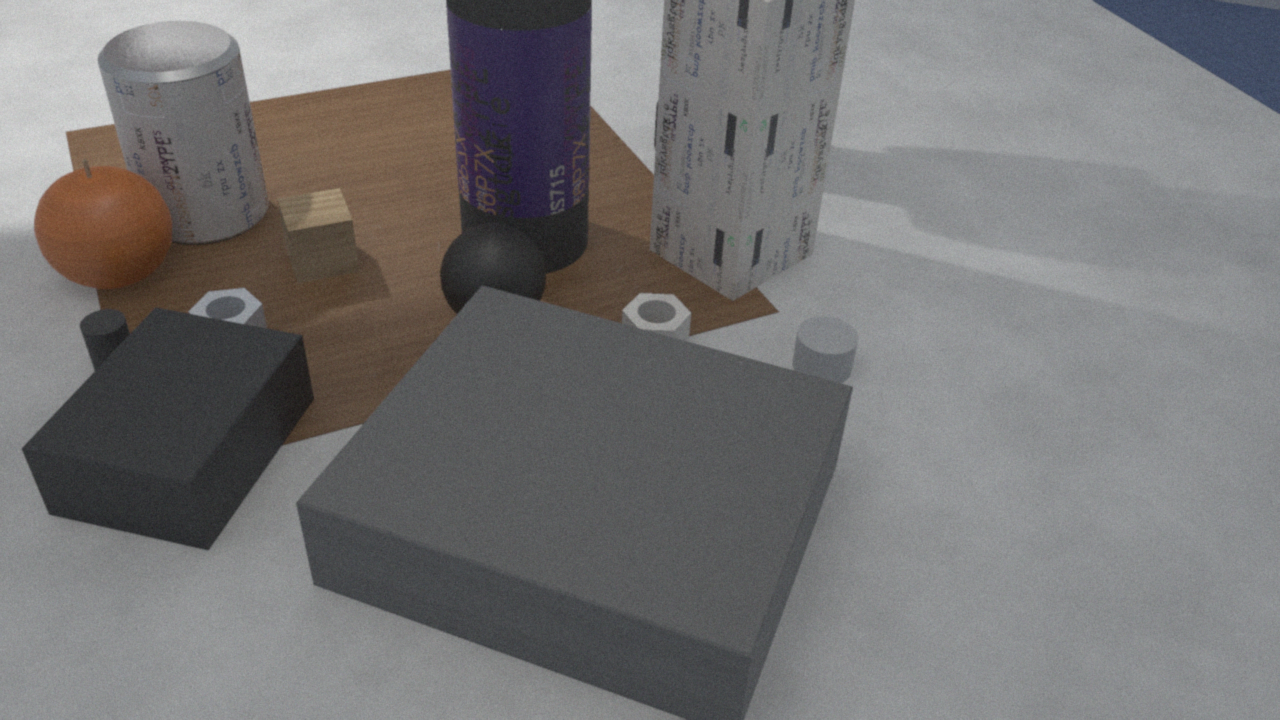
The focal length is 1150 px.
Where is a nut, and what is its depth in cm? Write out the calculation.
Position in the image: (658, 315)
Opposite edges: (628, 304), (689, 320)
Size in the image = √((689 - 628)² + (320 - 304)²) = 63 px
Real size ≈ 3.5 cm
Depth = focal length · real size / size in the image = 1150 · 3.5 / 63 = 63.9 cm
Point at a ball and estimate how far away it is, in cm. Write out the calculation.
Position in the image: (491, 264)
Opposite edges: (440, 273), (542, 257)
Size in the image = √((542 - 440)² + (273 - 257)²) = 103 px
Real size ≈ 5.4 cm
Depth = focal length · real size / size in the image = 1150 · 5.4 / 103 = 60.3 cm
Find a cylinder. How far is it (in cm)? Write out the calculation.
Position in the image: (825, 348)
Opposite edges: (796, 341), (854, 354)
Size in the image = √((854 - 796)² + (354 - 341)²) = 59 px
Real size ≈ 3.1 cm
Depth = focal length · real size / size in the image = 1150 · 3.1 / 59 = 60.4 cm
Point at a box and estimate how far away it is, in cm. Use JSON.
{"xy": [585, 501], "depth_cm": 46.3}
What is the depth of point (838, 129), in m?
0.82
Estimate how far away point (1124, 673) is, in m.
0.47
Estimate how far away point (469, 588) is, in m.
0.45
